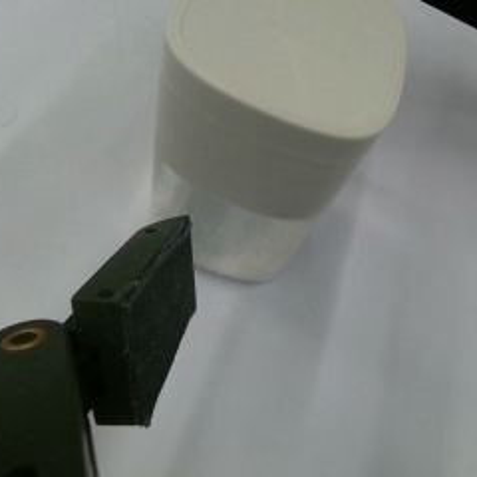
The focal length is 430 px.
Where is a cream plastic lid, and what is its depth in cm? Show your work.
Location: (289, 60)
Edges: (159, 110), (394, 110)
Apparent size = 394 - 159 = 235 px
Physical size ≈ 7.1 cm
Depth = focal length * physical size / apparent size = 430 * 7.1 / 235 = 13.0 cm
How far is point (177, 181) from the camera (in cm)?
14.6
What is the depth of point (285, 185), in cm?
14.1
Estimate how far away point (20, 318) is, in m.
0.177
